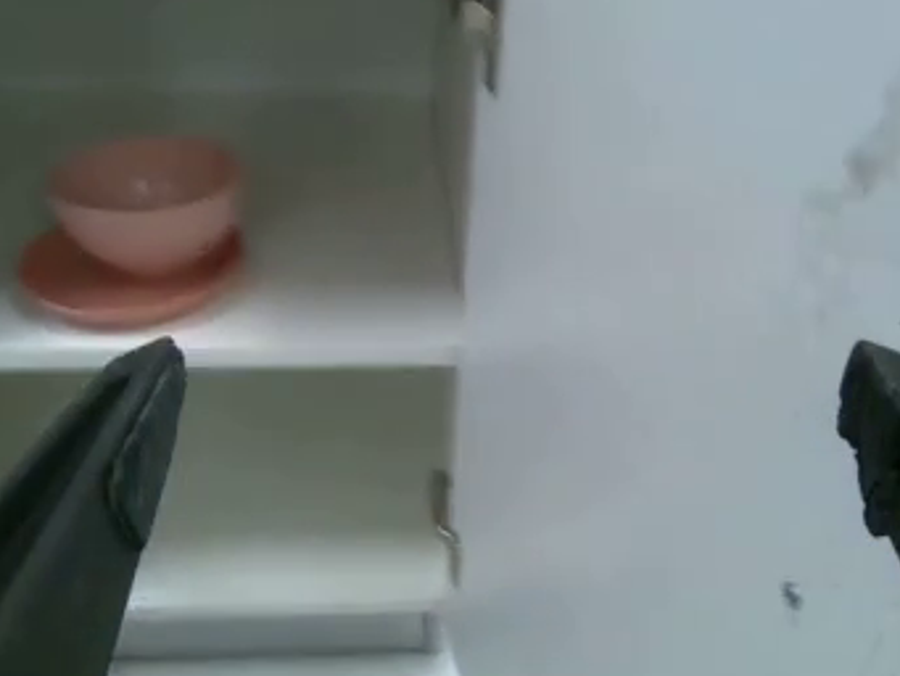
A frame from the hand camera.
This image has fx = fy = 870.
Prompt: Not the length, the width: how wide is the bowl? In centimeters, please.
Response: Approximately 12.2 cm.

Prompt: What's the camera's distance to the bowl? In centimeters, please.
Response: Approximately 66.0 cm.

